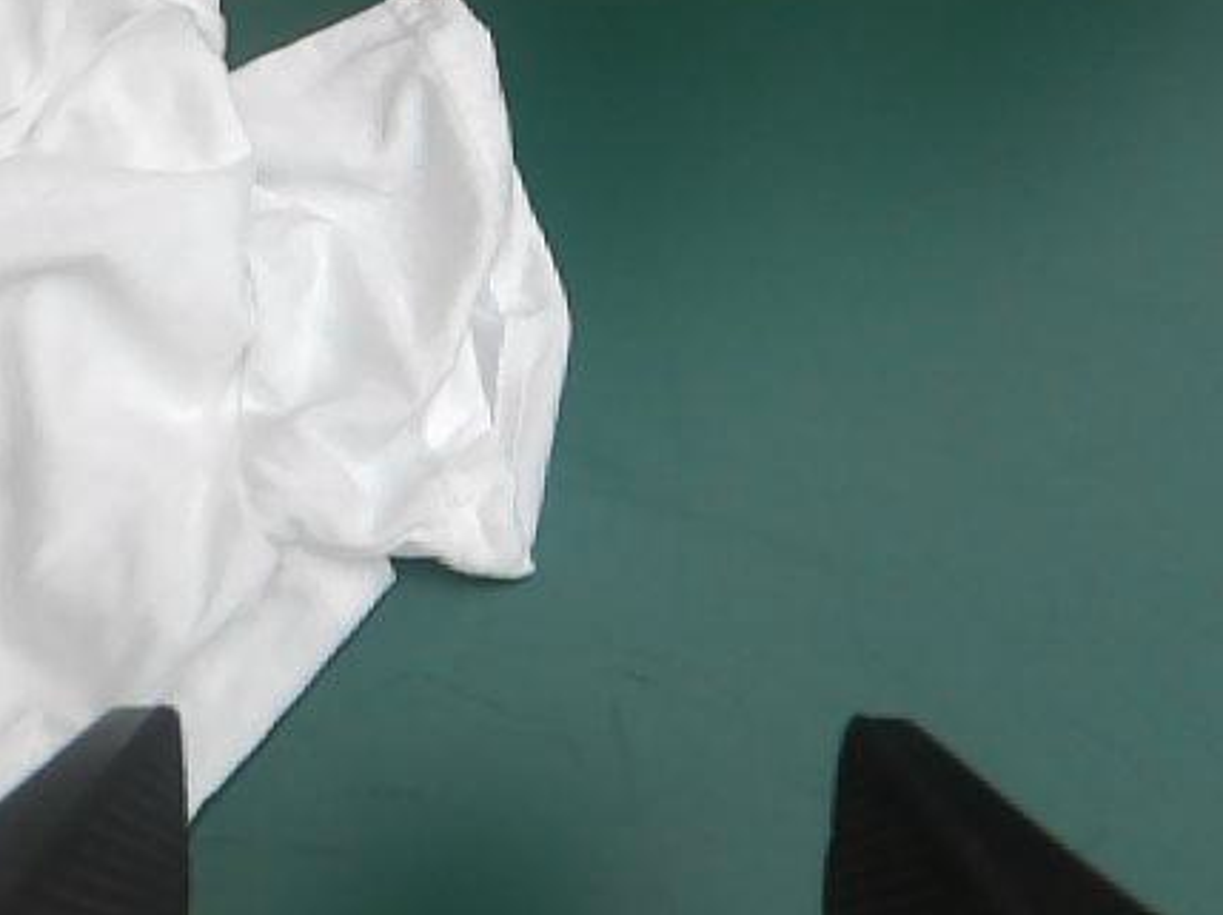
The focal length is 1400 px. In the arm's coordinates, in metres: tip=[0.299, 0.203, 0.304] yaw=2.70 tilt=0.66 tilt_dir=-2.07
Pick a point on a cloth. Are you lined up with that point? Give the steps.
Cloth: pixel (47, 357)
Going straight down, the gripper lands at: (451, 845)
Gap right in the image ≈ -0.095 m
Gap up in the image ≈ 0.103 m
Image right, in the arm's axes = (cos(yaw), sin(yaw)) = (cos(2.70), sin(2.70)) = (-0.904, 0.427)
Image up, in the arm's axes = (-sin(yaw), cos(yaw)) = (-0.427, -0.904)
Move = gap right · image right + gap up · image up = -0.095 · (-0.904, 0.427) + 0.103 · (-0.427, -0.904) = (0.042, -0.134) m
Target = tip + move = (0.299, 0.203) + (0.042, -0.134) = (0.341, 0.069) m
Distance to move = √(0.042² + (-0.134)²) = 0.140 m
Lined up (within 0.02 m)? 0.140 ≥ 0.02, so no
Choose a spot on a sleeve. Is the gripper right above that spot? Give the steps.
Sleeve: pixel (406, 357)
Going straight down, the gripper lands at: (451, 845)
Gap right in the image ≈ -0.015 m
Gap up in the image ≈ 0.117 m
Image right, in the arm's axes = (cos(yaw), sin(yaw)) = (cos(2.70), sin(2.70)) = (-0.904, 0.427)
Image up, in the arm's axes = (-sin(yaw), cos(yaw)) = (-0.427, -0.904)
Move = gap right · image right + gap up · image up = -0.015 · (-0.904, 0.427) + 0.117 · (-0.427, -0.904) = (-0.036, -0.112) m
Target = tip + move = (0.299, 0.203) + (-0.036, -0.112) = (0.263, 0.091) m
Distance to move = √((-0.036)² + (-0.112)²) = 0.118 m
Lined up (within 0.02 m)? 0.118 ≥ 0.02, so no
